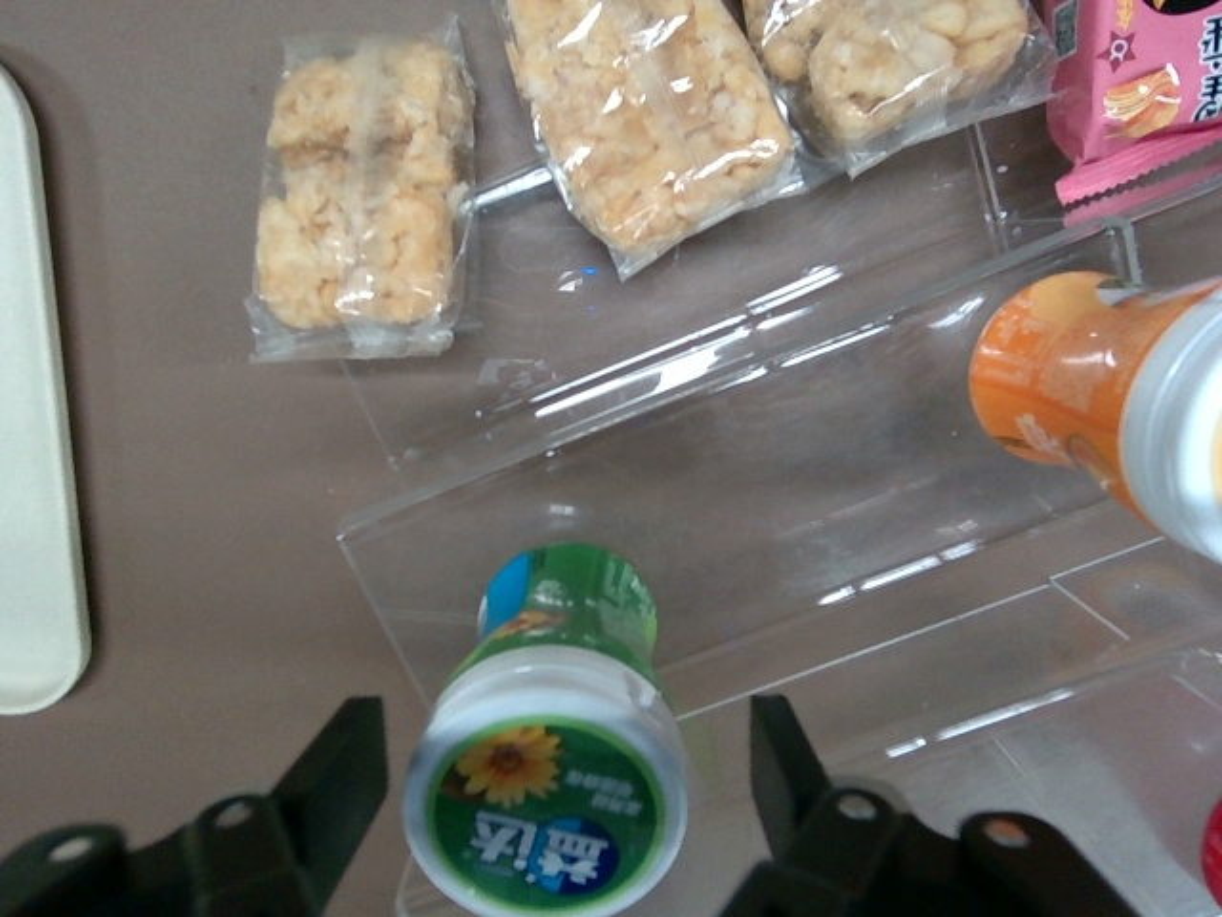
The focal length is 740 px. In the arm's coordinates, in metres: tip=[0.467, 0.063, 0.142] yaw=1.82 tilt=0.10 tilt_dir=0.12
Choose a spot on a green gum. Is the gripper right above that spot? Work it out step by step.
Green gum: pixel (550, 765)
Spot straight below the gripper: (573, 712)
Error right in the image ≈ -0.003 m
Error up in the image ≈ 0.002 m
Image right, in the arm's axes = (cos(yaw), sin(yaw)) = (cos(1.82), sin(1.82)) = (-0.247, 0.969)
Image up, in the arm's axes = (-sin(yaw), cos(yaw)) = (-0.969, -0.247)
Move = error right × image right + error up × image up = -0.003 × (-0.247, 0.969) + 0.002 × (-0.969, -0.247) = (-0.001, -0.003) m
Target = tip + move = (0.467, 0.063) + (-0.001, -0.003) = (0.466, 0.060) m
Length of the move = √((-0.001)² + (-0.003)²) = 0.003 m
Lined up (within 0.02 m)? 0.003 < 0.02, so yes
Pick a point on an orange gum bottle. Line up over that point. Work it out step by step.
Orange gum bottle: pixel (1108, 383)
Spot straight below the gripper: (573, 712)
Error right in the image ≈ 0.106 m
Error up in the image ≈ 0.067 m
Image right, in the arm's axes = (cos(yaw), sin(yaw)) = (cos(1.82), sin(1.82)) = (-0.247, 0.969)
Image up, in the arm's axes = (-sin(yaw), cos(yaw)) = (-0.969, -0.247)
Move = error right × image right + error up × image up = 0.106 × (-0.247, 0.969) + 0.067 × (-0.969, -0.247) = (-0.091, 0.086) m
Target = tip + move = (0.467, 0.063) + (-0.091, 0.086) = (0.376, 0.149) m
Length of the move = √((-0.091)² + 0.086²) = 0.125 m
Lined up before the move (within 0.02 m)? 0.125 ≥ 0.02, so no
